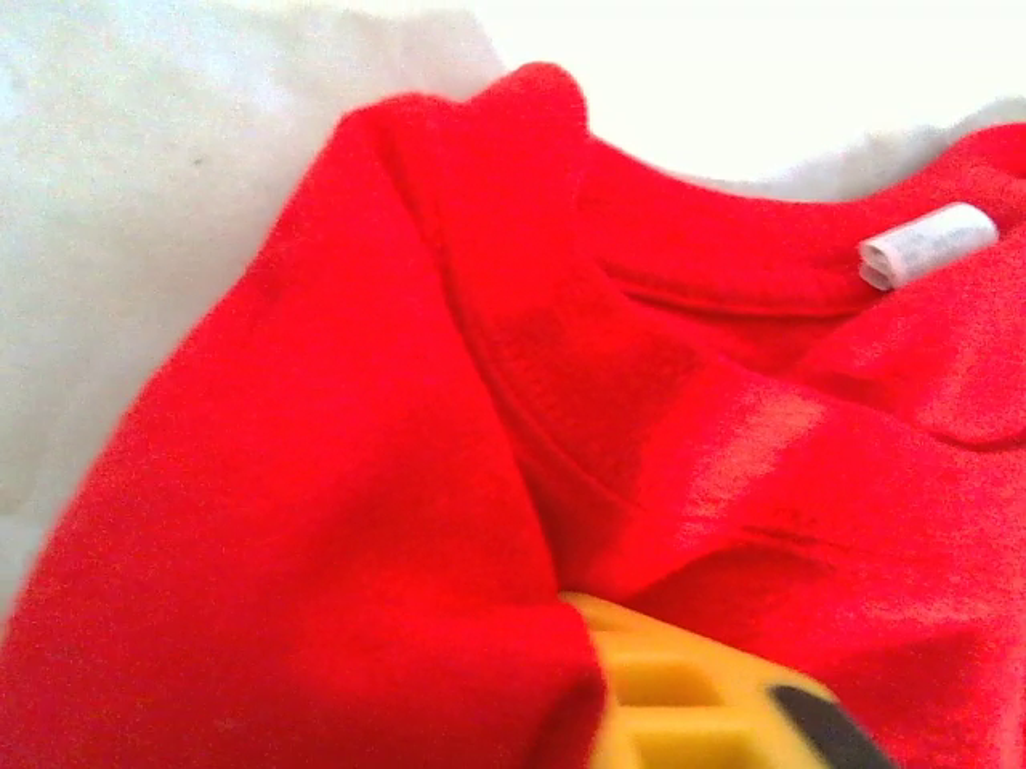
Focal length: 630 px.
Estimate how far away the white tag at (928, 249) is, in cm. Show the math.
Real size ≈ 1.0 cm
Endpoints: (914, 219), (936, 267)
Size in the image = √((936 - 914)² + (267 - 219)²) = 53 px
Distance from the camera = focal length · real size / size in the image = 630 · 1.0 / 53 = 11.9 cm
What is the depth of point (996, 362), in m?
0.111
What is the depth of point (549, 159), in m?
0.090
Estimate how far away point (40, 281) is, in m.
0.074
